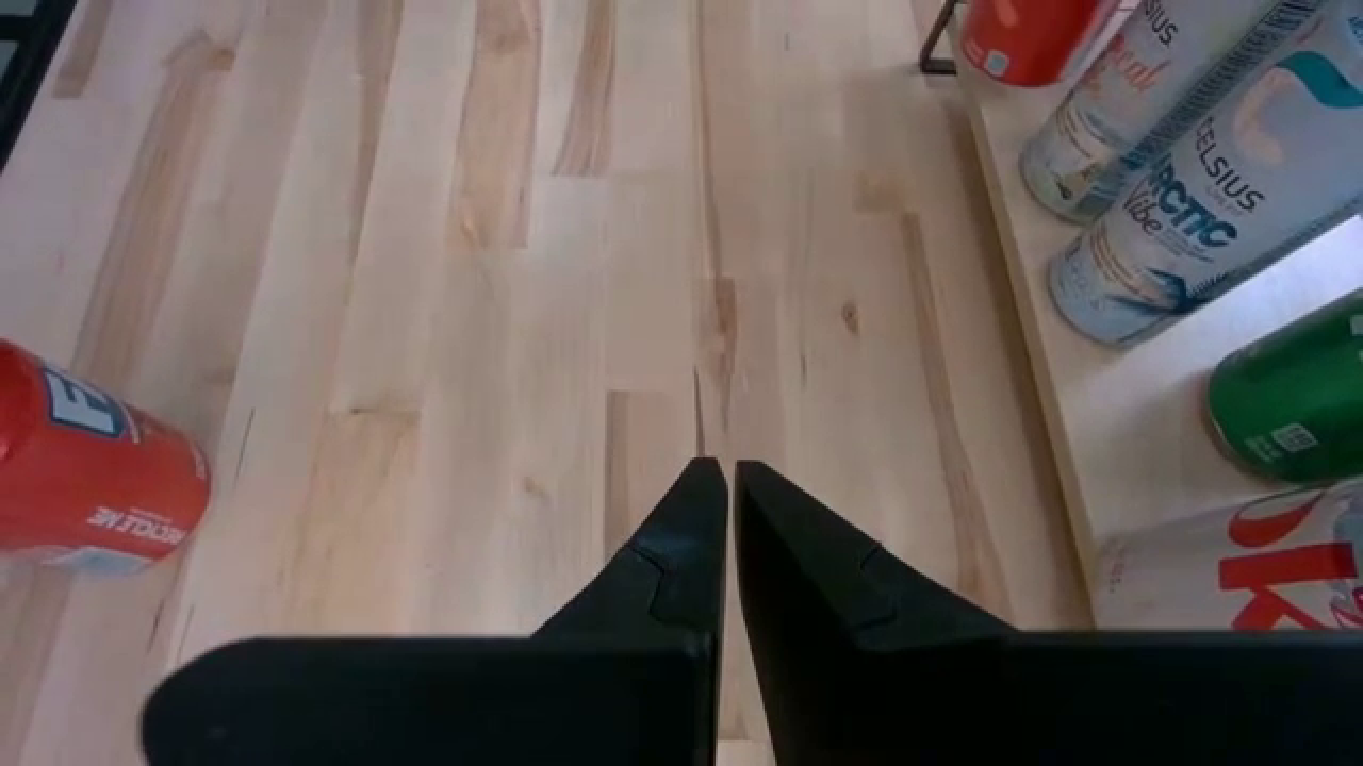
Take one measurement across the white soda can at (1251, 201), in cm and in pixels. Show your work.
Physical size ≈ 5.3 cm
Opposite edges: (1190, 132), (1293, 248)
Size in pixels = sqrt((1293 - 1190)^2 + (248 - 132)^2) = 155 px
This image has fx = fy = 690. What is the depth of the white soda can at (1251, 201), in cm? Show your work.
Distance from the camera = focal length * physical size / size in pixels = 690 * 5.3 / 155 = 23.6 cm
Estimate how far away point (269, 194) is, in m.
0.37
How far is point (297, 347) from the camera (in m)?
0.34
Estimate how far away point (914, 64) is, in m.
0.44
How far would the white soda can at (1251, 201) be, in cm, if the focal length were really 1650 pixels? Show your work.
Distance from the camera = focal length * physical size / size in pixels = 1650 * 5.3 / 155 = 56.4 cm
